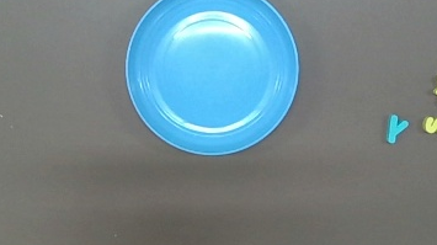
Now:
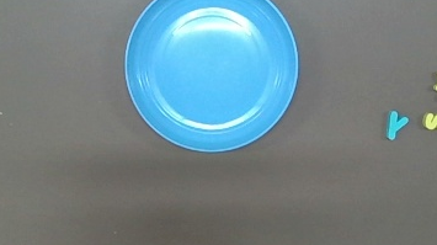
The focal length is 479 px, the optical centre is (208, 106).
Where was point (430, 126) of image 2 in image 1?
[430, 129]
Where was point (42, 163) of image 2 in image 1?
[43, 165]
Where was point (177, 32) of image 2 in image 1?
[178, 36]
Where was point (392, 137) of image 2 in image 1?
[392, 140]
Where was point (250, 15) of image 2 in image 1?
[251, 19]
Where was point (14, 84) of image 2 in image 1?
[15, 87]
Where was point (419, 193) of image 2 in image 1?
[419, 197]
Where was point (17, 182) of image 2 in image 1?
[18, 185]
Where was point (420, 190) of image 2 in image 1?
[420, 193]
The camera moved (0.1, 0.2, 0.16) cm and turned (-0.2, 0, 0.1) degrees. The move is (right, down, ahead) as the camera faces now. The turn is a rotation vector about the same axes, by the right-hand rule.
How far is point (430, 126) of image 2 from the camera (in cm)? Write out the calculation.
In image 1: (430, 129)
Lens distortion: small
With the camera's turn undone = (430, 129) rotated by (0.2, 0, -0.1) degrees = (430, 127)
Shift in y = 127 - 126 = 1 px, too small to triangulate
Depth ≈ 57.5 cm
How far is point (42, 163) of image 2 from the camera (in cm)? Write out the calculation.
In image 1: (43, 165)
Lens distortion: small
With the camera's turn undone = (43, 165) rotated by (0.2, 0, -0.1) degrees = (43, 164)
Shift in x = 43 - 42 = 1 px, too small to triangulate
Depth ≈ 58.3 cm
